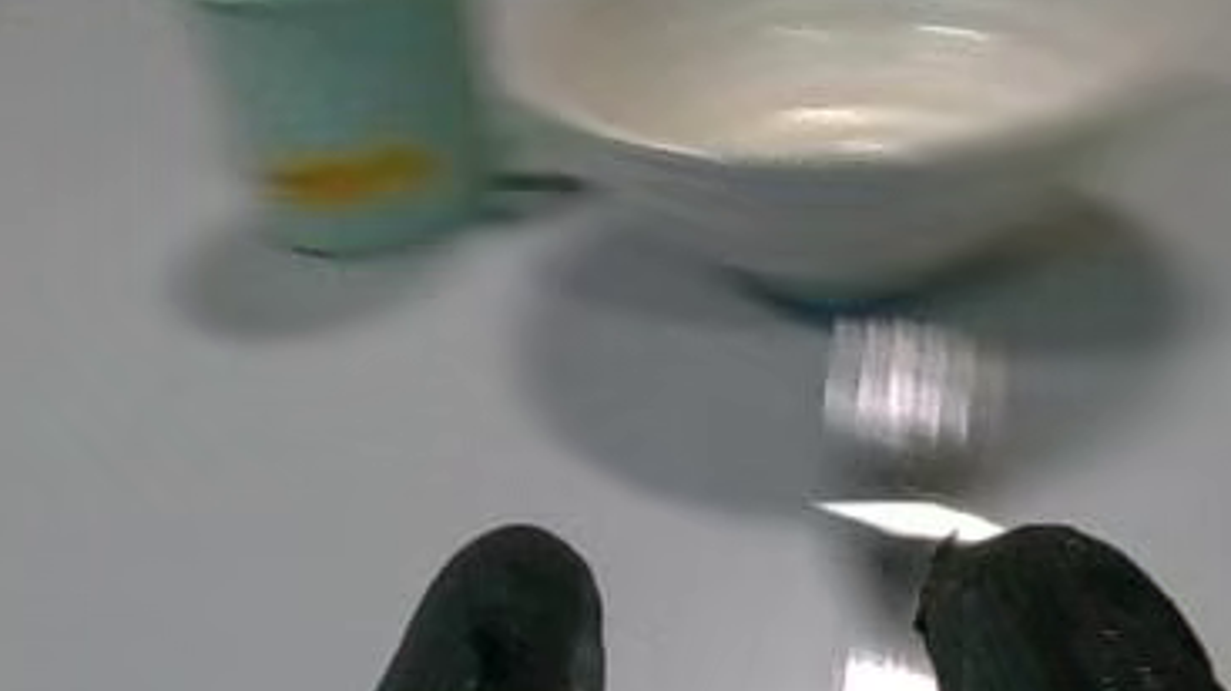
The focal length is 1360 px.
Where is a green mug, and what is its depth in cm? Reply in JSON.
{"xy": [337, 21], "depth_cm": 35.9}
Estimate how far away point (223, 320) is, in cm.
38.5
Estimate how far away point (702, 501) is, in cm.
29.9
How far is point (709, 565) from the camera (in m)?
0.28
